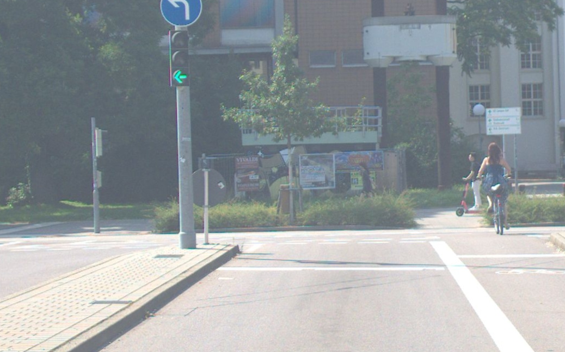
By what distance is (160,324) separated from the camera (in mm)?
16050

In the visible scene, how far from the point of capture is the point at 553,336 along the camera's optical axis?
1526 centimetres

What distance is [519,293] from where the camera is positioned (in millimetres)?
19713

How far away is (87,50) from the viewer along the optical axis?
66344 millimetres

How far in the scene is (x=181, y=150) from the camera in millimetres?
72873

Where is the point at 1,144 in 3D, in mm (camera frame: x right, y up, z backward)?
(-9785, 1084, -65591)

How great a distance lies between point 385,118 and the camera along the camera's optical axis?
76027 millimetres

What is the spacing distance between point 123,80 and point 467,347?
52.4 meters

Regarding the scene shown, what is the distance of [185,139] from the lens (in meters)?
72.8

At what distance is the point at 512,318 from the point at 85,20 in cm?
5124

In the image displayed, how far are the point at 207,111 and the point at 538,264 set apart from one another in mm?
44184

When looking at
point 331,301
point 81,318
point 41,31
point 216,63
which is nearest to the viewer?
point 81,318

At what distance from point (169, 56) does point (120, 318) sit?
5104cm

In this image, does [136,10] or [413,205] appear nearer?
[413,205]

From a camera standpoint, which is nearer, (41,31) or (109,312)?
(109,312)

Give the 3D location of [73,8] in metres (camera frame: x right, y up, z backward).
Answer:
(-7.27, 5.82, -65.44)

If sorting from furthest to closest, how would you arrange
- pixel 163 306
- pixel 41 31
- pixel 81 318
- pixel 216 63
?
pixel 216 63 → pixel 41 31 → pixel 163 306 → pixel 81 318

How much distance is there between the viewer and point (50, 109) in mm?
70575

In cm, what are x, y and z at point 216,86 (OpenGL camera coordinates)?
(-258, 352, -7353)

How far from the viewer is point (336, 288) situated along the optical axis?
67.4 feet

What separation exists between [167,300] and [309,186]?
123ft

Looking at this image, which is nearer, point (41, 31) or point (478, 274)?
point (478, 274)

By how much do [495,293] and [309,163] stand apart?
35512 millimetres
